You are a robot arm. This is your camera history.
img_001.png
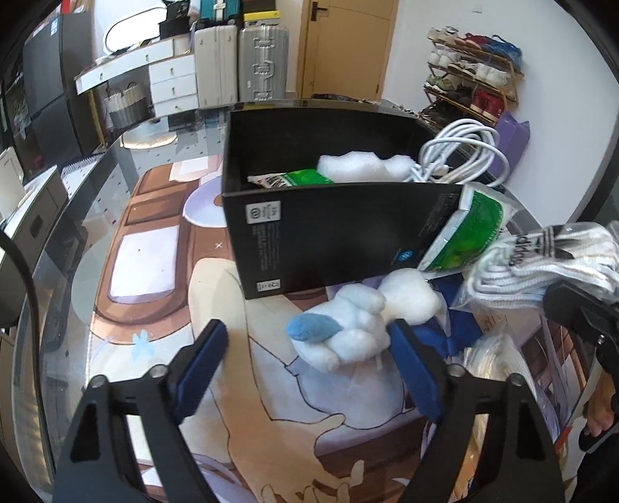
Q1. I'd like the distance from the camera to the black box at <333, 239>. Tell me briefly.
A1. Close to 114 millimeters.

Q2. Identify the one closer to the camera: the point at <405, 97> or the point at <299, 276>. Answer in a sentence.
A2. The nearer one is the point at <299, 276>.

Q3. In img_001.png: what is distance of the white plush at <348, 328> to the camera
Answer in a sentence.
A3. The camera is 100 millimeters from the white plush at <348, 328>.

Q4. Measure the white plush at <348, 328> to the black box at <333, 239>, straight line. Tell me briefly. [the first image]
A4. Roughly 42 millimeters.

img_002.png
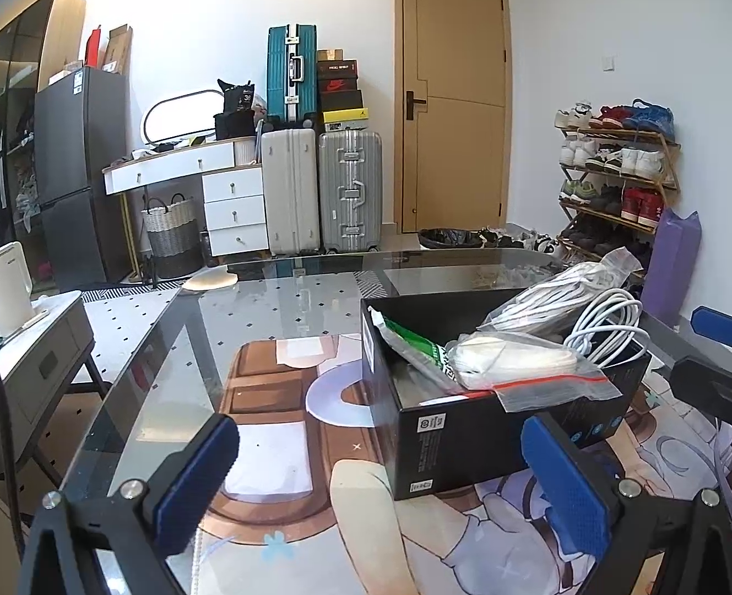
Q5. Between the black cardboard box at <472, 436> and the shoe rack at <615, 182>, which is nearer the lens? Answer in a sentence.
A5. I'd say the black cardboard box.

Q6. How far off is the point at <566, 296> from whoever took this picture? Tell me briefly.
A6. 185 millimeters from the camera.

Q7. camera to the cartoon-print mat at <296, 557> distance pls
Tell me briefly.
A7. Roughly 133 millimeters.

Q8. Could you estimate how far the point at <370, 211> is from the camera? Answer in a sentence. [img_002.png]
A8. That's 1869 millimeters.

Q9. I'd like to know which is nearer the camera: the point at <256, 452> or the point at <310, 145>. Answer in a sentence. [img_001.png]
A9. The point at <256, 452> is nearer the lens.

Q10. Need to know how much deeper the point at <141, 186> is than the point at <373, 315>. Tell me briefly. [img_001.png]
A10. Approximately 100 millimeters.

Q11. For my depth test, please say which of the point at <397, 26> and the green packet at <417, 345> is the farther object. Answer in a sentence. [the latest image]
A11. My answer is the point at <397, 26>.

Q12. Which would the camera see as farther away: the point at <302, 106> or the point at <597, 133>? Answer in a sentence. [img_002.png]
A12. That would be the point at <302, 106>.

